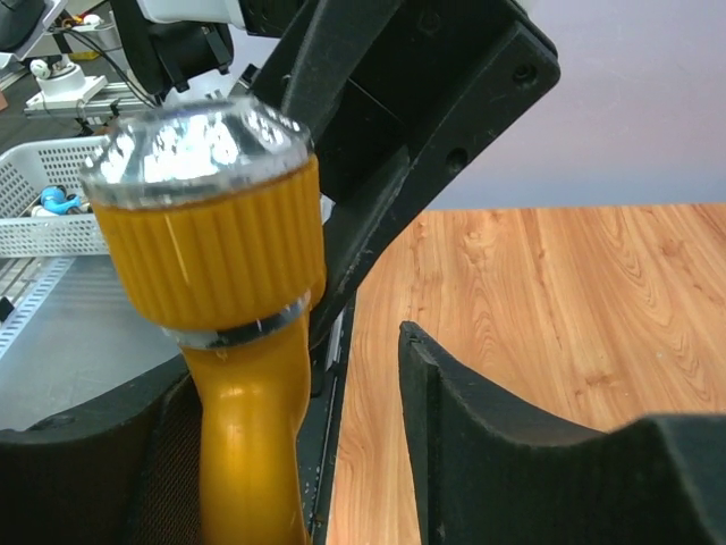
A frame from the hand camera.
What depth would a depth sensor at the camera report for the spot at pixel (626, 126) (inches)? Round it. 28 inches.
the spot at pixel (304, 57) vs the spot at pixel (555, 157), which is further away The spot at pixel (555, 157).
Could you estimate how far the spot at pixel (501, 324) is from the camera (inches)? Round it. The depth is 24 inches.
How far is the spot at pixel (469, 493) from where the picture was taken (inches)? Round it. That's 3 inches.
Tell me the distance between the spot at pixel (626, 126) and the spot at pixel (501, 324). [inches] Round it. Just about 14 inches.
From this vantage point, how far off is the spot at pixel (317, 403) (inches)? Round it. The camera is 22 inches from the spot at pixel (317, 403).
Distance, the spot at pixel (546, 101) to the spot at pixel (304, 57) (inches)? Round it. Around 26 inches, point to point.
